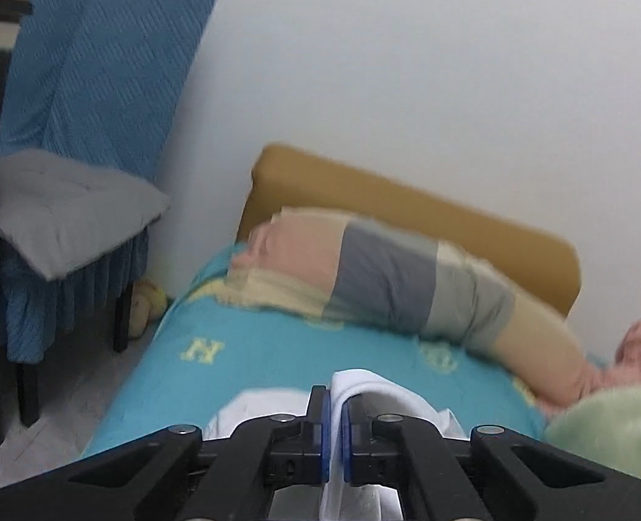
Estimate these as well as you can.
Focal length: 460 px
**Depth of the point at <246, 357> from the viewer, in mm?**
About 552 mm

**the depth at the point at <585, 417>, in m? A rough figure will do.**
About 0.48 m

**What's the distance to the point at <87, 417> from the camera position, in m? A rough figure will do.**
About 0.85 m

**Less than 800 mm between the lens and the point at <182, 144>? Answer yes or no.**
No

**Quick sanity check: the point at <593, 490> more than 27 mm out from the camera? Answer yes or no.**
Yes

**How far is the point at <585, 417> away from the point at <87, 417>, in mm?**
About 921 mm

